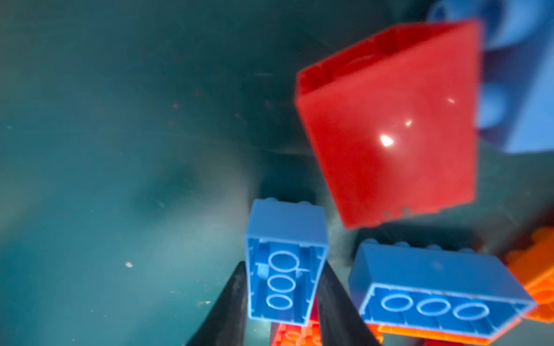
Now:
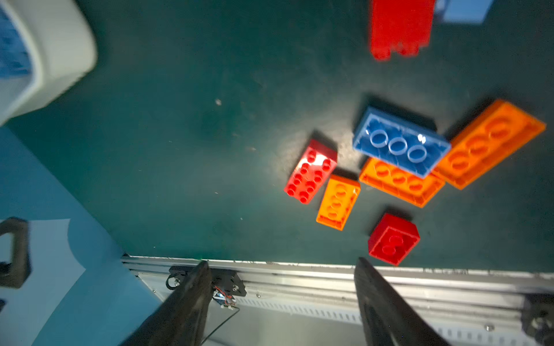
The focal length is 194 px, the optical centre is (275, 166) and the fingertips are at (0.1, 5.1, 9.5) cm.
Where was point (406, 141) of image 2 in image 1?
[448, 301]
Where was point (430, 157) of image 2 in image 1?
[497, 314]
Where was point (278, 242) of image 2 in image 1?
out of view
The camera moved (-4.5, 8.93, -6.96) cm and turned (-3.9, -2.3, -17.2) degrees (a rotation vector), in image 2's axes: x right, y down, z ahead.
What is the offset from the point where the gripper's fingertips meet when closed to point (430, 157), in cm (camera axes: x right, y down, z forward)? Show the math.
In image 1: (497, 314)
Lens distortion: small
Without the rotation = (497, 314) rotated by (3.9, 2.3, 17.2) degrees = (450, 357)
Shift in y = 357 − 157 = 200 px
Pixels from centre = 357 − 166 = 191 px
Depth = (focal length × move down − pixels from centre × move ahead) / shift = (194 × 8.93 − 191 × (-6.96)) / 200 = (1732.42 − (-1329.36)) / 200 = 3061.78 / 200 = 15.3 cm
Right of the camera = (x − centre x) × depth / focal length = (430 − 275) × 15.3 / 194 = 12.2 cm
Down from the camera = (y − centre y) × depth / focal length = (157 − 166) × 15.3 / 194 = -0.7 cm
Offset = (right, down, depth) − fingertips = (12.2, -0.7, 15.3) − (0.1, 5.1, 9.5) = (12.1, -5.8, 5.8) cm
Between the fingers? no
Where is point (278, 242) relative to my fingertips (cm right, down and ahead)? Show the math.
In image 1: out of view, so can't triangulate
Depth ≈ 30.1 cm
Right of the camera ≈ 0.4 cm
Down from the camera ≈ 11.0 cm
Offset = (right, down, depth) − fingertips = (0.4, 11.0, 30.1) − (0.1, 5.1, 9.5) = (0.3, 5.9, 20.6) cm
Between the fingers? no
